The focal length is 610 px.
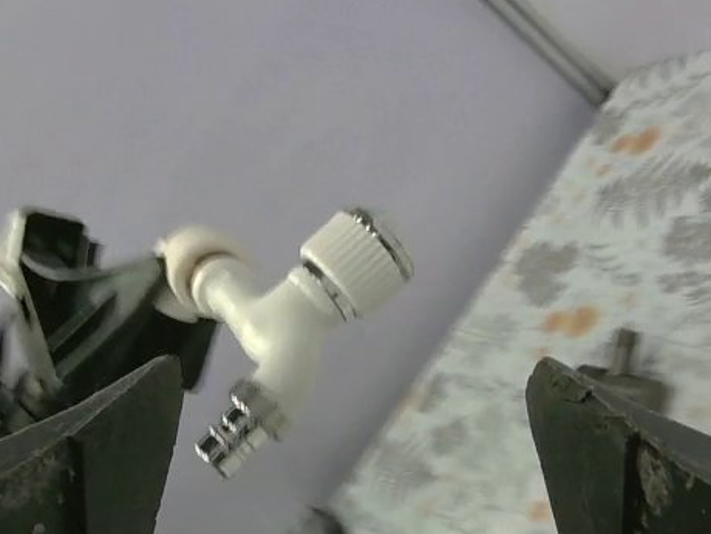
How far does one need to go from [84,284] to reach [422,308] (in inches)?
23.13

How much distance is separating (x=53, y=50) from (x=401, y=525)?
66.5 cm

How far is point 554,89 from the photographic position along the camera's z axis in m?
0.863

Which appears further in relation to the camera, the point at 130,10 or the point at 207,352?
the point at 130,10

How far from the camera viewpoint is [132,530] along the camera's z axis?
11.5 cm

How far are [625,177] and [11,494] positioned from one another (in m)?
0.712

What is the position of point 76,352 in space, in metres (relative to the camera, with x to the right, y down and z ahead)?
(-0.141, 0.043, 0.305)

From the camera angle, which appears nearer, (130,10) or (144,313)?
(144,313)

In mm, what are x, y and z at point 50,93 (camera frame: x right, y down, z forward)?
(-350, -198, 706)

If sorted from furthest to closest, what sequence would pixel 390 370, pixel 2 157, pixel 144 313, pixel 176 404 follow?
1. pixel 390 370
2. pixel 2 157
3. pixel 144 313
4. pixel 176 404

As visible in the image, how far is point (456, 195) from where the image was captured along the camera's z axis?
2.784 ft

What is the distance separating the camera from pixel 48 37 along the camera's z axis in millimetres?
699

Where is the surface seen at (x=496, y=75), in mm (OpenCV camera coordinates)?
(194, -261, 839)

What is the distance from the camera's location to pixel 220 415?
80.2cm

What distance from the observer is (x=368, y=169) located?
812 mm

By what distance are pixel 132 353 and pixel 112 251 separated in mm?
479

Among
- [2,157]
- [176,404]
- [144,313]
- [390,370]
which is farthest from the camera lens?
[390,370]

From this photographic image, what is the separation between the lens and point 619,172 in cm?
69.6

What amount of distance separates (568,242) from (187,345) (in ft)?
1.681

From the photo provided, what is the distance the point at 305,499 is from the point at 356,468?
3.35 inches

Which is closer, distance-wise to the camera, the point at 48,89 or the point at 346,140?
the point at 48,89

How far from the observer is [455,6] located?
81.2cm

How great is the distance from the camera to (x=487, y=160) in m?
0.853
